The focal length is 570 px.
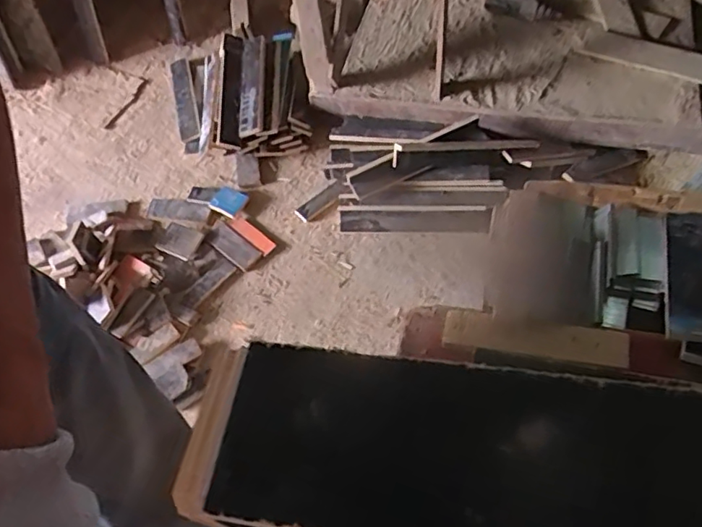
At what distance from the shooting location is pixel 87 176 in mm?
1810

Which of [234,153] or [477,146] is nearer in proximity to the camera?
[477,146]

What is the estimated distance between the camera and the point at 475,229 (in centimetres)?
150.0

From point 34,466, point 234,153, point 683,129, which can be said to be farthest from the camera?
point 234,153

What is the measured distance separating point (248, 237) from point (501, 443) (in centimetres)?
145.0

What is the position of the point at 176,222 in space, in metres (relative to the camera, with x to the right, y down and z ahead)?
(-0.498, -0.116, 1.639)

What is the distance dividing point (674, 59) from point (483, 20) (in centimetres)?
58.6

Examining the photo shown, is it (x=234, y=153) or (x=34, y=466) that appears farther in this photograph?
(x=234, y=153)

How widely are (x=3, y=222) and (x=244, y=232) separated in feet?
4.21

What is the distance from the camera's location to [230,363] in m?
0.22

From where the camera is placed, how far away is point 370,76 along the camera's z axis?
1630mm

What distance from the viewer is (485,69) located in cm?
162.5

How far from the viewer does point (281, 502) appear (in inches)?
7.24

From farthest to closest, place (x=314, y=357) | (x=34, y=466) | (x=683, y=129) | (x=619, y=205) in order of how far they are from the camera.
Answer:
1. (x=683, y=129)
2. (x=619, y=205)
3. (x=34, y=466)
4. (x=314, y=357)

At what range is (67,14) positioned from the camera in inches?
79.46

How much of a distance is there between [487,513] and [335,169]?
4.973 feet

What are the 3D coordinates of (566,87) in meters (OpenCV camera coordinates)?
(0.575, -0.470, 1.502)

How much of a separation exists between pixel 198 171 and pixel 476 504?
1683 millimetres

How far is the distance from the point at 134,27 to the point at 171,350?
122.3cm

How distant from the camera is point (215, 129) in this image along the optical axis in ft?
5.59

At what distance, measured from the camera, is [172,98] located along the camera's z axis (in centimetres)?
191.5

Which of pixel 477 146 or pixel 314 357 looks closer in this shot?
pixel 314 357

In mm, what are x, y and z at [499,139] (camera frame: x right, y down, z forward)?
(401, -335, 1528)
